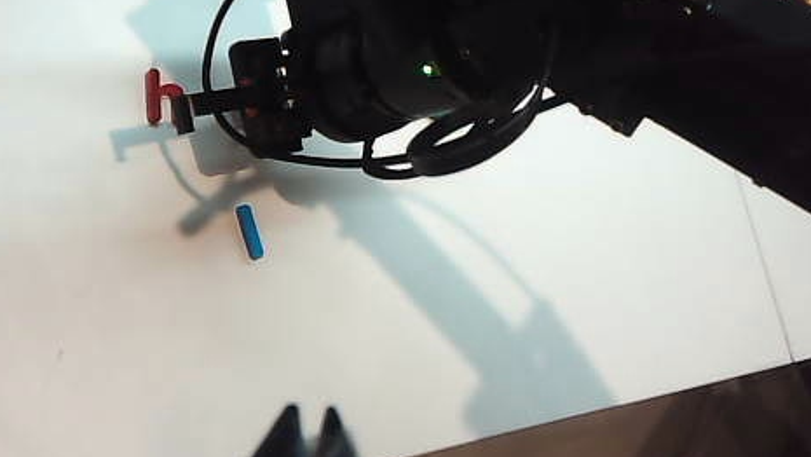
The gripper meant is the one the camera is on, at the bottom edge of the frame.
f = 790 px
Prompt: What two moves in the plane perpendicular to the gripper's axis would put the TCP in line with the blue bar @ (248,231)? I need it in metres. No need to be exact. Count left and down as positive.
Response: (0.07, 0.19)

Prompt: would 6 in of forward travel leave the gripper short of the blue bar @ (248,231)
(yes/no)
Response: Yes.

